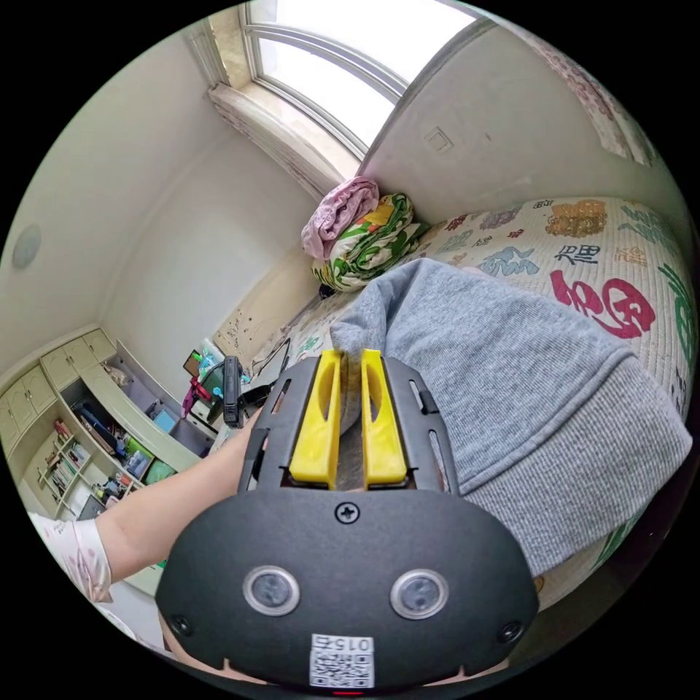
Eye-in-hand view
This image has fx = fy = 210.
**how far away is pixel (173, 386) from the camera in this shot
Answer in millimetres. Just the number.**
3388

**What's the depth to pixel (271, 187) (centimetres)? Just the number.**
264.0

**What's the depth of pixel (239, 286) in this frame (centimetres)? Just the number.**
315.5

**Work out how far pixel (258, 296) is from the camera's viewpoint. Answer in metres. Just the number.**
3.309

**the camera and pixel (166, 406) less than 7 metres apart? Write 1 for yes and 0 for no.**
1

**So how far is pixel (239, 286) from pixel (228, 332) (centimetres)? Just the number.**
84.5

